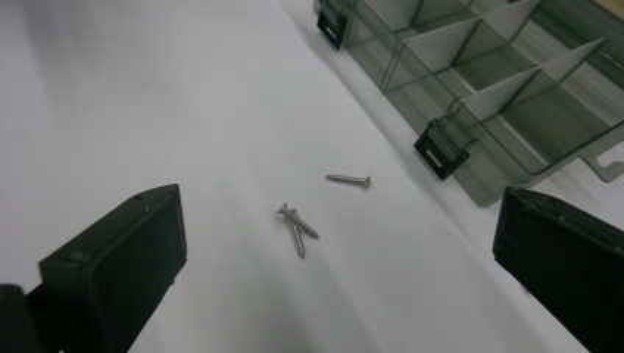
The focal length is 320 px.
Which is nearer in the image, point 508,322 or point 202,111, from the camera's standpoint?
point 508,322

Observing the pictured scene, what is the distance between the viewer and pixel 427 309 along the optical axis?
0.492ft

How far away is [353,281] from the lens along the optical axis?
0.502ft

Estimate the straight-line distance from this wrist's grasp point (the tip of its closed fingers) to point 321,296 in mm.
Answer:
61

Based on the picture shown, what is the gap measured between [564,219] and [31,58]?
0.282 meters

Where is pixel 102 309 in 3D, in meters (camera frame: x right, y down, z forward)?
(-0.036, 0.023, 0.055)

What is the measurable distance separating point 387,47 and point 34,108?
0.210 m

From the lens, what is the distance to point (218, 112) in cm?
19.5

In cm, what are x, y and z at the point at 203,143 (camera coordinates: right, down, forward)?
(-6.2, -1.9, 18.4)

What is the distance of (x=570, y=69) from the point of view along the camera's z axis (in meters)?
0.218

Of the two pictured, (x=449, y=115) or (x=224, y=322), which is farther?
(x=449, y=115)

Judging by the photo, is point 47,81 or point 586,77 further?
point 586,77

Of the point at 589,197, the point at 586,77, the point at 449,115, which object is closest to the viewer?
the point at 449,115

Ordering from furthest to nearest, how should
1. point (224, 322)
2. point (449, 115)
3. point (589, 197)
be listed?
1. point (589, 197)
2. point (449, 115)
3. point (224, 322)

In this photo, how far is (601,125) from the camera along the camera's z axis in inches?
6.57

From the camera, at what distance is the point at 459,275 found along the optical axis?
0.523 feet

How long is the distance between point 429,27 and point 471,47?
0.048 m

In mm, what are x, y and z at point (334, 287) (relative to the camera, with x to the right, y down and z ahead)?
(11, 53, 151)

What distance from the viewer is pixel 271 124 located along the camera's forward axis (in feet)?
0.640

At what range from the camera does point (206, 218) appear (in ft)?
0.530

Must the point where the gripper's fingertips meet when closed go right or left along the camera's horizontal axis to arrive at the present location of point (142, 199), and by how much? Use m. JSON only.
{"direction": "left", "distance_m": 0.049}

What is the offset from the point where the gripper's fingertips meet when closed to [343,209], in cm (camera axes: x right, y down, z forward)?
(0.8, 1.1, 5.9)

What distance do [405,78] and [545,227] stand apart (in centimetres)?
13.4

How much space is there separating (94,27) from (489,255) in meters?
0.290

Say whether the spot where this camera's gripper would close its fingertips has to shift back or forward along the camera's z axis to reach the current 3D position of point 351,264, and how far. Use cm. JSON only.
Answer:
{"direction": "forward", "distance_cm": 4.5}

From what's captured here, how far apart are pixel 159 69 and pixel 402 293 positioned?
0.198 metres

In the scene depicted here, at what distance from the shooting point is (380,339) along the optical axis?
0.142 meters
